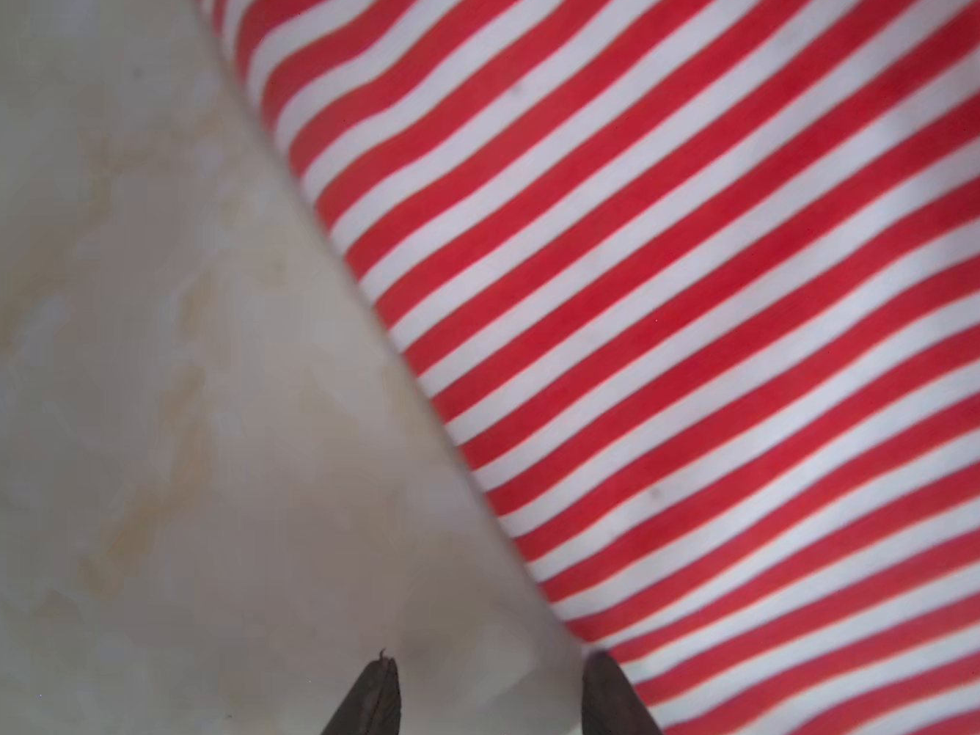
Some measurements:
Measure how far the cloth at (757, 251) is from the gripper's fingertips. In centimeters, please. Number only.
8.8
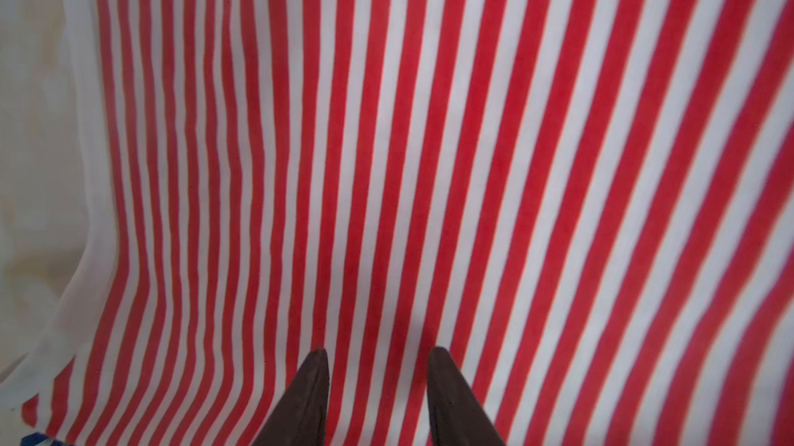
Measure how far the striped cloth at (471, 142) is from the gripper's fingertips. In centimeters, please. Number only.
7.3
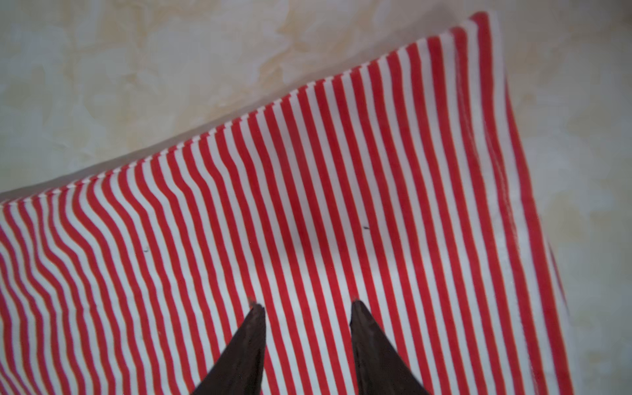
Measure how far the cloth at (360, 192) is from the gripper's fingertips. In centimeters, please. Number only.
6.3
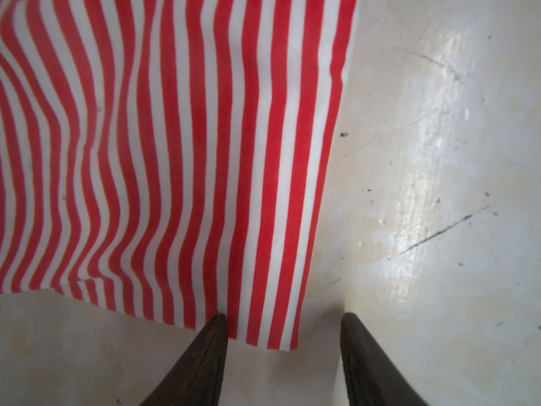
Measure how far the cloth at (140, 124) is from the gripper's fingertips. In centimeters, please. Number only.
9.6
